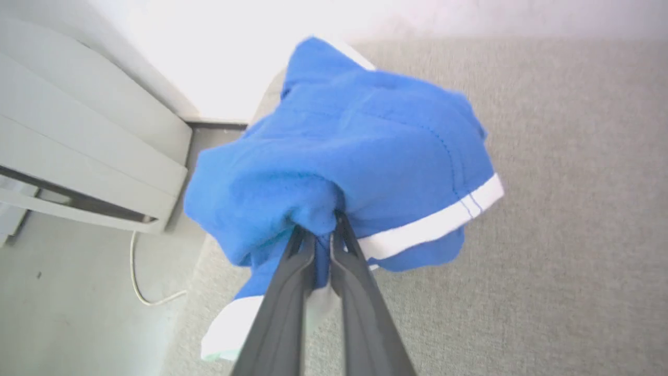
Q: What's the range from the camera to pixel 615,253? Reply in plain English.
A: I'd say 0.145m.
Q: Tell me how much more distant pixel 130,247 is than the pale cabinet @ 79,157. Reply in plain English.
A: Pixel 130,247 is farther by 0.209m.
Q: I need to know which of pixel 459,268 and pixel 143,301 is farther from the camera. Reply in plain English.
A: pixel 143,301
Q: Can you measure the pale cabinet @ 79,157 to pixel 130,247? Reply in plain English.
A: Around 0.316m.
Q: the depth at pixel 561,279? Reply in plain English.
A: Somewhere near 0.148m.
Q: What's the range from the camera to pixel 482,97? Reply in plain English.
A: Pixel 482,97 sits about 0.216m away.
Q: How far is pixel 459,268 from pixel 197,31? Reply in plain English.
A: It comes to 0.620m.
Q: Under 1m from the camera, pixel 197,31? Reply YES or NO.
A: YES
